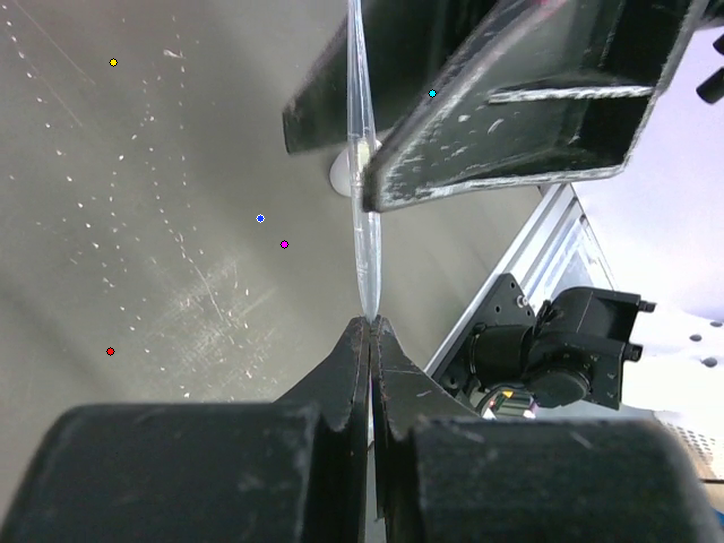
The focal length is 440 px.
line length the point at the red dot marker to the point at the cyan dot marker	23.5 centimetres.
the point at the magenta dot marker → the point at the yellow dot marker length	15.5 centimetres.
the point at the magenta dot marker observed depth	32.6 centimetres.
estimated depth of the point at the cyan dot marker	9.8 centimetres.
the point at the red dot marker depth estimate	24.8 centimetres.
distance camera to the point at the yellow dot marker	26.7 centimetres.
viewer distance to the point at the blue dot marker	31.6 centimetres.
